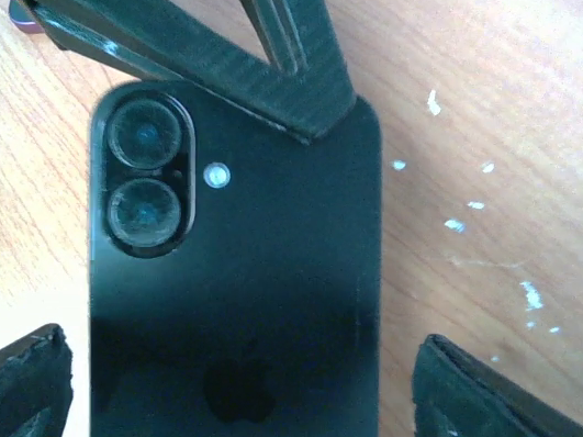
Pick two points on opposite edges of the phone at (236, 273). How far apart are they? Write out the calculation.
Actual size ≈ 6.5 cm
Edge pixels: (90, 273), (379, 273)
Size in the image = 379 - 90 = 289 px
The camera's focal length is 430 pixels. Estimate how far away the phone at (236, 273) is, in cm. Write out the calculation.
Depth = focal length · actual size / size in the image = 430 · 6.5 / 289 = 9.7 cm
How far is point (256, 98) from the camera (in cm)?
9.3
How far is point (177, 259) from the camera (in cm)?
9.2
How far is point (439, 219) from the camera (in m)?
0.158
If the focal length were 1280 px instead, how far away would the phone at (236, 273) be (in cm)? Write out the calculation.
Depth = focal length · actual size / size in the image = 1280 · 6.5 / 289 = 28.8 cm
